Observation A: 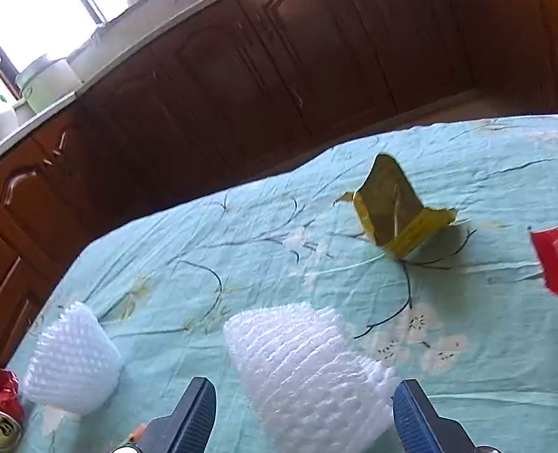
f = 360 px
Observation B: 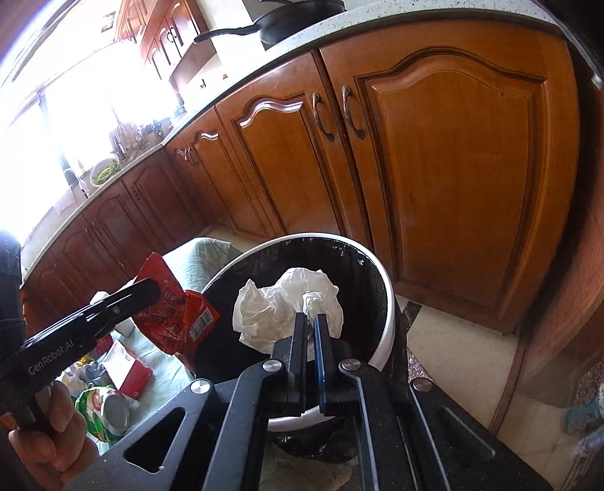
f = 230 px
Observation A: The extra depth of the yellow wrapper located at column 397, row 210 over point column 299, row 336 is four centimetres.
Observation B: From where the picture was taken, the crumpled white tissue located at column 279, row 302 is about fourteen centimetres away.
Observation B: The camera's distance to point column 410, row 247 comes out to fifty-two centimetres.
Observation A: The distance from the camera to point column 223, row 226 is thirty-four centimetres.
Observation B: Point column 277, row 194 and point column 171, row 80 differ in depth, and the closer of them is point column 277, row 194.
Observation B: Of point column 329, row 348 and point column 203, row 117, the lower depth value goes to point column 329, row 348.
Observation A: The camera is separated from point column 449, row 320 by sixteen centimetres.
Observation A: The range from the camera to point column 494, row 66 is one hundred one centimetres.
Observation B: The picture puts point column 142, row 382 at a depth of nineteen centimetres.
